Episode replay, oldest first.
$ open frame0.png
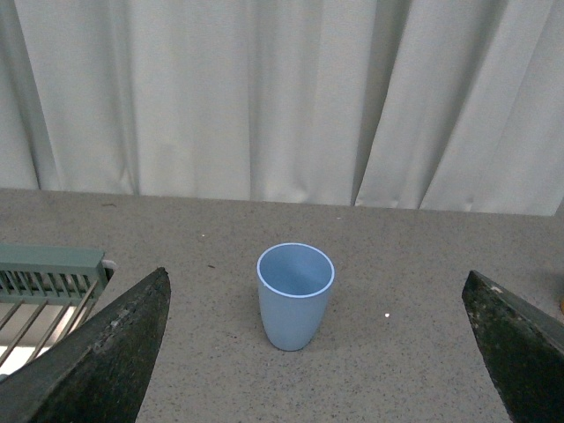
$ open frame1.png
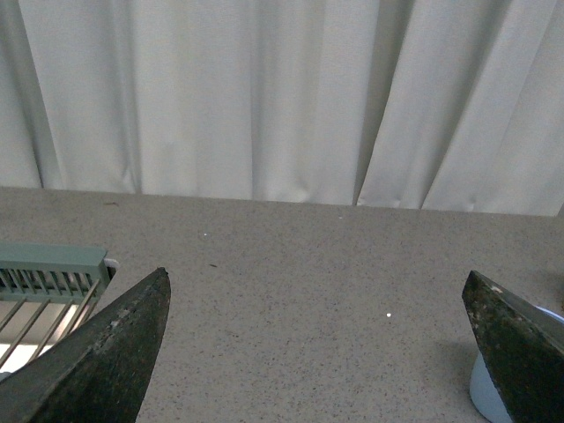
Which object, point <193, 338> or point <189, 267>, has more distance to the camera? Point <189, 267>
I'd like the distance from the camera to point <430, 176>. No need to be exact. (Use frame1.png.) Roughly 0.65 m
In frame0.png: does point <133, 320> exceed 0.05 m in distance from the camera Yes
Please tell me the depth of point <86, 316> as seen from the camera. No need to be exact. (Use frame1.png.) Roughly 0.47 m
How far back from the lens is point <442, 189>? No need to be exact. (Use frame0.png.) Roughly 0.65 m
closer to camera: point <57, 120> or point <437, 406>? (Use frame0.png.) Point <437, 406>
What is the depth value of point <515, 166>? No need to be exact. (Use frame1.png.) Roughly 0.62 m
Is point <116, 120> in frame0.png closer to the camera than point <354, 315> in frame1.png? No
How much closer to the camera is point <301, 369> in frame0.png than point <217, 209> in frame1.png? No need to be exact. 0.25 m
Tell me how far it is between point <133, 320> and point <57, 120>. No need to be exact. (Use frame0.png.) Roughly 0.64 m
